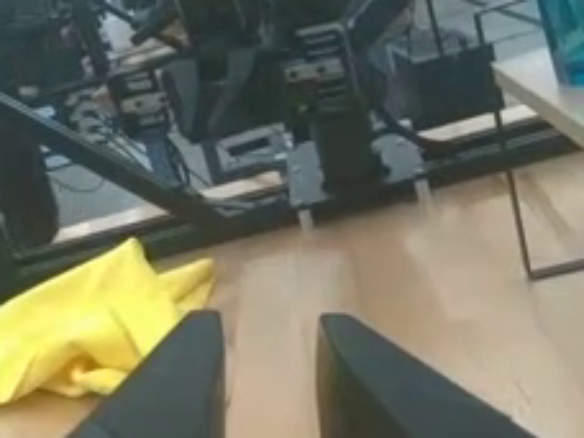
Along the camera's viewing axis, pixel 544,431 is 41.8 centimeters out.
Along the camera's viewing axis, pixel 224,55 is 63.0 centimeters out.
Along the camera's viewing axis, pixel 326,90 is 66.4 centimeters out.
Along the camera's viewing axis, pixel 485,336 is 51.7 centimeters out.
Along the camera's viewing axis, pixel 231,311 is 65.0 centimeters out.
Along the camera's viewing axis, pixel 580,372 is 45.8 centimeters out.
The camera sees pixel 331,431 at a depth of 10.1 centimeters.
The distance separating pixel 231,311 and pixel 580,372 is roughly 27.7 centimeters.
